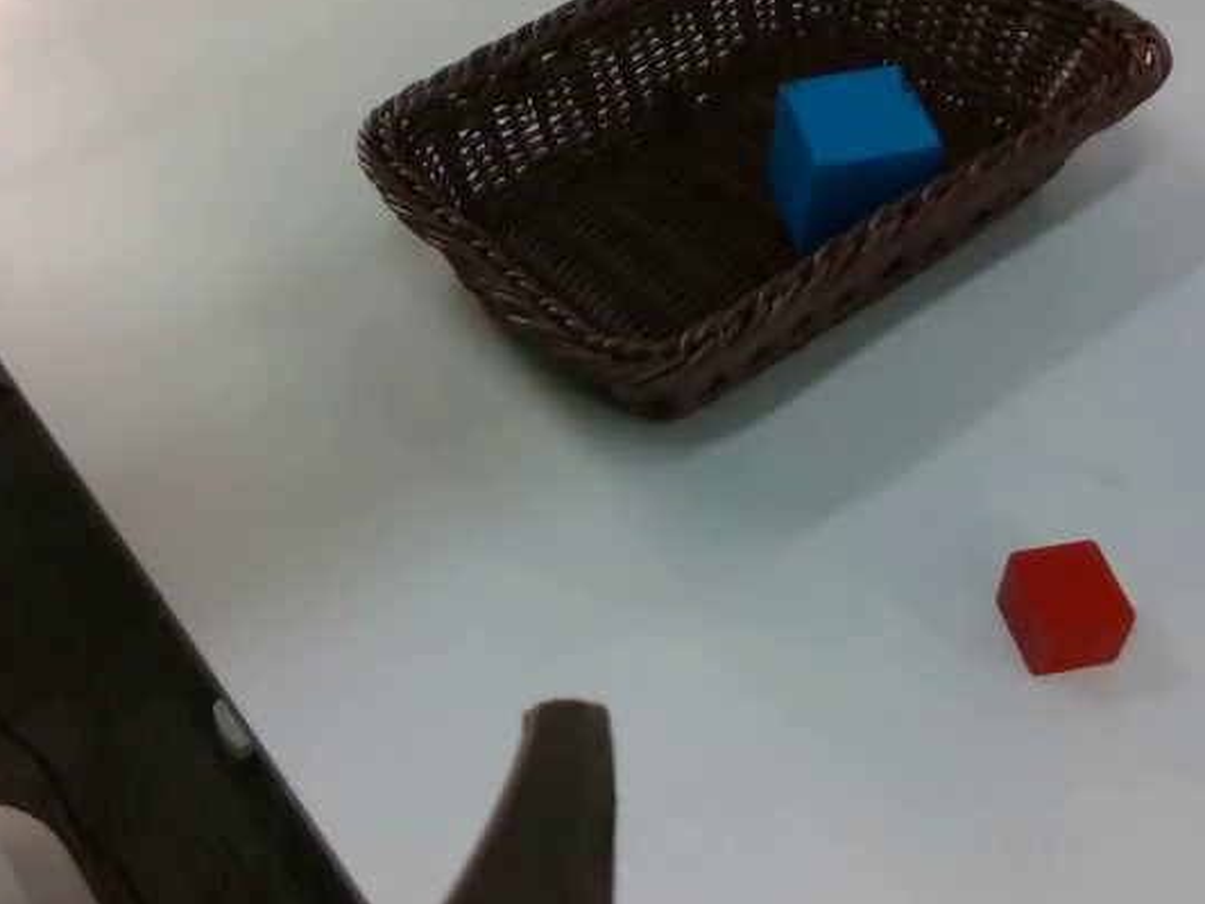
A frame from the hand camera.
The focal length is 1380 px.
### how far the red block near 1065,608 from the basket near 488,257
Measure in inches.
That's roughly 8.8 in.

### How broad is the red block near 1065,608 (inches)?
roughly 1.5 in

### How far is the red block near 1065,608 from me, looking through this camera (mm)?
The red block near 1065,608 sits about 427 mm away.

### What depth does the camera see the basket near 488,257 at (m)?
Close to 0.494 m.

